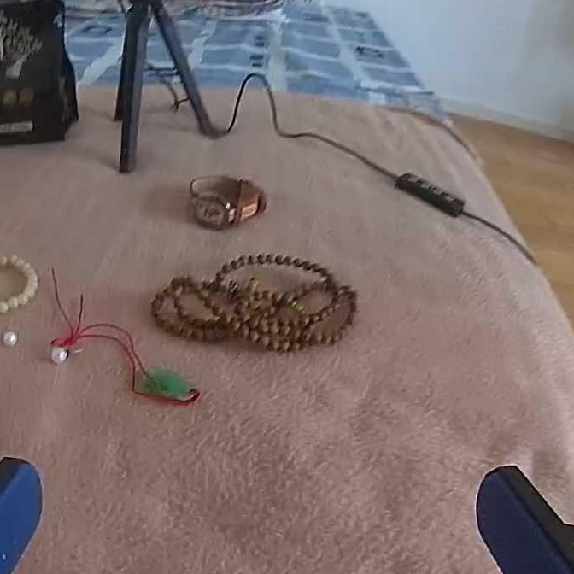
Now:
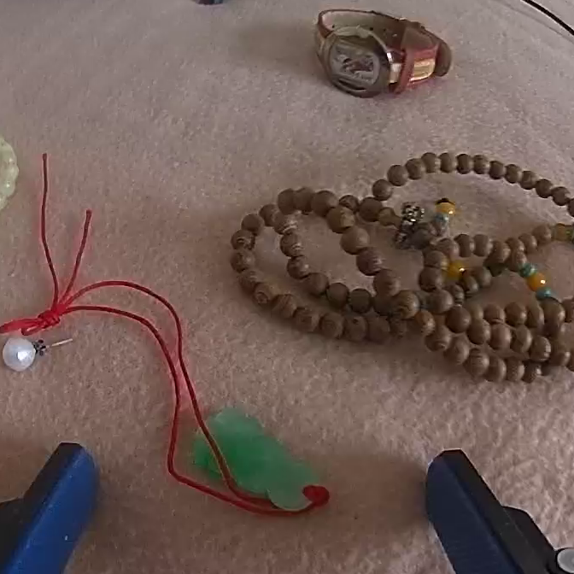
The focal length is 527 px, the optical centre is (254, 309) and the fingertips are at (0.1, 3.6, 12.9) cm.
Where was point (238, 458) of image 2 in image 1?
[162, 384]
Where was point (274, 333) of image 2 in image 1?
[173, 340]
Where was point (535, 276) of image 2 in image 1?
[295, 305]
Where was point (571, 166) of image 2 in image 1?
[332, 251]
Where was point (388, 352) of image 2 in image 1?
[224, 343]
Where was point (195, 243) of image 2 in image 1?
[134, 306]
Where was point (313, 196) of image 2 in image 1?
[185, 280]
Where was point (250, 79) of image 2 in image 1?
[154, 225]
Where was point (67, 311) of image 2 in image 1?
[78, 337]
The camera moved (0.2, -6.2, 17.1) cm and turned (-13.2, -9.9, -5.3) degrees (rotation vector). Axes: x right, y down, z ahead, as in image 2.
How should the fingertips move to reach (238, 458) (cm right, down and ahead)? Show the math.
Same point in image 1: (162, 384)
Lens distortion: small
With the camera's turn undone = (162, 384) rotated by (13.2, 9.9, 5.3) degrees = (254, 257)
Shift in y = 257 - 458 = -201 px
Pixels from centre = 257 - 309 = -52 px
Depth = (focal length * move down - pixels from centre * move ahead) / shift = (527 * (-6.2) - (-52) * 17.1) / (-201) = (-3267.4 - (-889.2)) / (-201) = -2378.2 / (-201) = 11.8 cm
Right of the camera ≈ -0.4 cm
Down from the camera ≈ 3.5 cm
Offset = (right, down, depth) - fingertips = (-0.4, 3.5, 11.8) - (0.1, 3.6, 12.9) = (-0.5, -0.1, -1.1) cm
Between the fingers? yes
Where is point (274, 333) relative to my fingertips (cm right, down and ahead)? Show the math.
Same point in image 1: (173, 340)
Lens distortion: small
With the camera's turn undone = (173, 340) rotated by (13.2, 9.9, 5.3) degrees = (268, 214)
Shift in y = 214 - 333 = -119 px
Pixels from centre = 214 - 309 = -95 px
Depth = (focal length * move down - pixels from centre * move ahead) / shift = (527 * (-6.2) - (-95) * 17.1) / (-119) = (-3267.4 - (-1624.5)) / (-119) = -1642.9 / (-119) = 13.8 cm
Right of the camera = (x - centre x) * depth / focal length = (274 - 254) * 13.8 / 527 = 0.5 cm
Down from the camera = (y - centre y) * depth / focal length = (333 - 309) * 13.8 / 527 = 0.6 cm
Offset = (right, down, depth) - fingertips = (0.5, 0.6, 13.8) - (0.1, 3.6, 12.9) = (0.4, -3.0, 0.9) cm
Between the fingers? no
